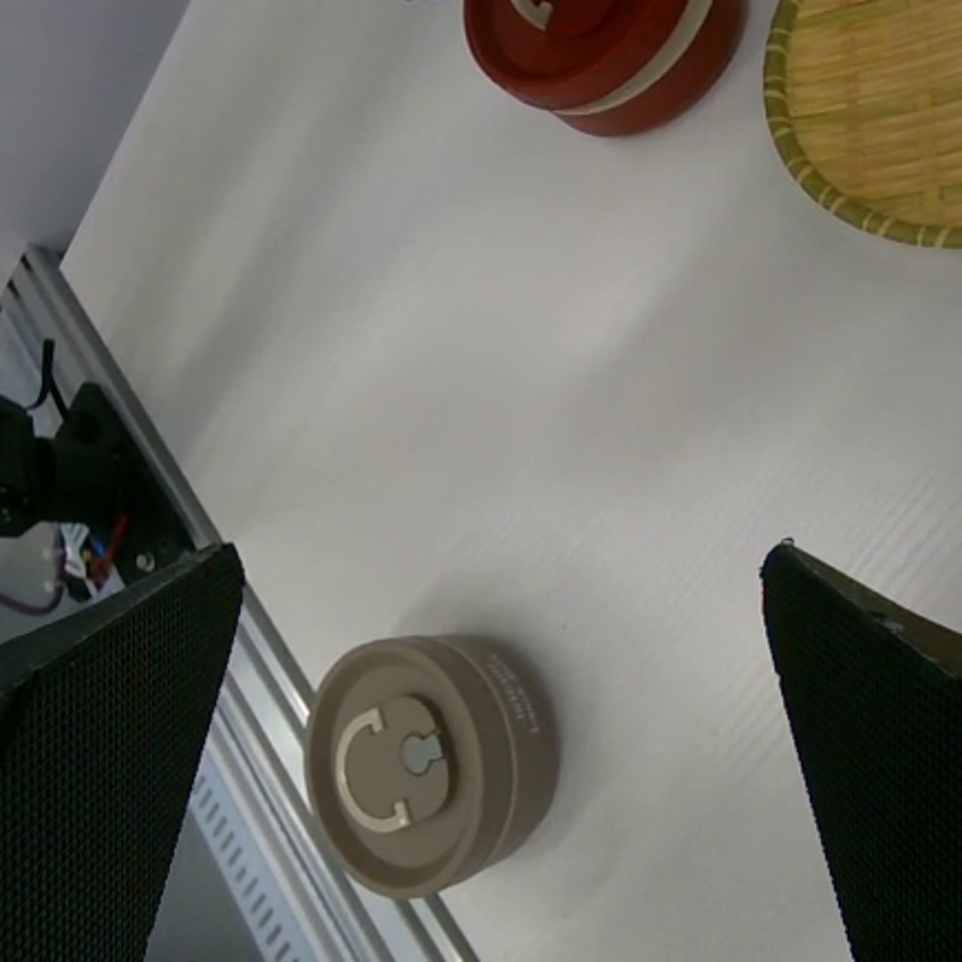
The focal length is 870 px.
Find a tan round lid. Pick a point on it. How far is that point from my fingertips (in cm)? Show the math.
Where the fingertips would meet: pixel (496, 557), depth ≈ 14.9 cm
Tan round lid: pixel (433, 742), depth ≈ 38.6 cm
Ahead = object depth - fingertip depth = 38.6 - 14.9 = 23.7 cm
Right of the fingertips ≈ -3.4 cm
Down from the fingertips ≈ 11.5 cm
Total distance = √(ahead² + right² + down²) = √(23.7² + (-3.4)² + 11.5²) = 26.6 cm
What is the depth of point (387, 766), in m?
0.401
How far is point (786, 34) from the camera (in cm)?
37.2
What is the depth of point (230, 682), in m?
0.567
